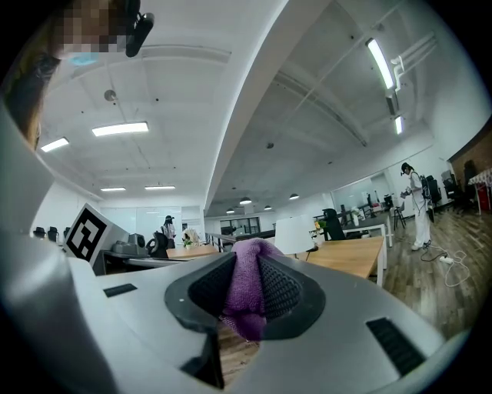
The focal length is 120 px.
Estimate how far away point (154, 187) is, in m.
4.004
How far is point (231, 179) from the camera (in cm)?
569.2
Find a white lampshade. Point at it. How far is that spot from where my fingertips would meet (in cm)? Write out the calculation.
Where the fingertips would meet: at (238, 250), depth: about 10.7 cm
White lampshade: at (293, 238), depth: about 52.5 cm
Forward = object depth - fingertip depth = 52.5 - 10.7 = 41.8 cm
Right of the fingertips: about 24.2 cm
Down from the fingertips: about 15.8 cm
Distance = sqrt(forward^2 + right^2 + down^2) = sqrt(41.8^2 + 24.2^2 + 15.8^2) = 50.8 cm
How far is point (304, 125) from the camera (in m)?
2.999
